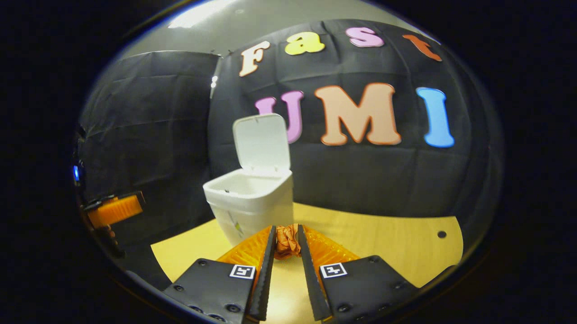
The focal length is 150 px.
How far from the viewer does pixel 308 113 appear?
607 millimetres

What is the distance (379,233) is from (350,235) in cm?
12.0

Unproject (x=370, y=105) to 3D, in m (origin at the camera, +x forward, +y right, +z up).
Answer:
(0.443, 0.331, 0.317)

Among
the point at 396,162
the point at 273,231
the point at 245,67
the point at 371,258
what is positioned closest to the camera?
the point at 371,258

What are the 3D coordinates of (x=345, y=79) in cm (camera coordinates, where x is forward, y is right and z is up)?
(45.0, 24.8, 45.8)

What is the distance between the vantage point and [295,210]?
2.294ft

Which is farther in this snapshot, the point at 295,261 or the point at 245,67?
the point at 245,67

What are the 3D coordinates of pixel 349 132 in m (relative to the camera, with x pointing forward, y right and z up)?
(0.539, 0.259, 0.202)

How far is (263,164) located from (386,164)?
47.1 centimetres

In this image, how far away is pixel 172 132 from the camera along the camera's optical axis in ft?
2.320

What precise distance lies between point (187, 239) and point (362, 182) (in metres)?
0.796

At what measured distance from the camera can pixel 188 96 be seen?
69.1 cm

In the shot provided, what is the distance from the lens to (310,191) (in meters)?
0.743

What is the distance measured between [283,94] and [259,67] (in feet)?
1.018

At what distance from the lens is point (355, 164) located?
0.569m

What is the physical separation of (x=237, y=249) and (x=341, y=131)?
60.0 cm

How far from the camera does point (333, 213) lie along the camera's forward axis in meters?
0.630

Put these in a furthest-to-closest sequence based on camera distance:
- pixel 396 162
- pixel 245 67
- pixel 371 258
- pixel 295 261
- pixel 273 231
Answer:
pixel 245 67 > pixel 396 162 > pixel 295 261 > pixel 273 231 > pixel 371 258

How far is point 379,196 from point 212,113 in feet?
3.662

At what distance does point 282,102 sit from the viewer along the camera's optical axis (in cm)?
65.5

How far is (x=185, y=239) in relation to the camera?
457mm

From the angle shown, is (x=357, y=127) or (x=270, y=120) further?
(x=357, y=127)

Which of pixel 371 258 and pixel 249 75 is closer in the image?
pixel 371 258
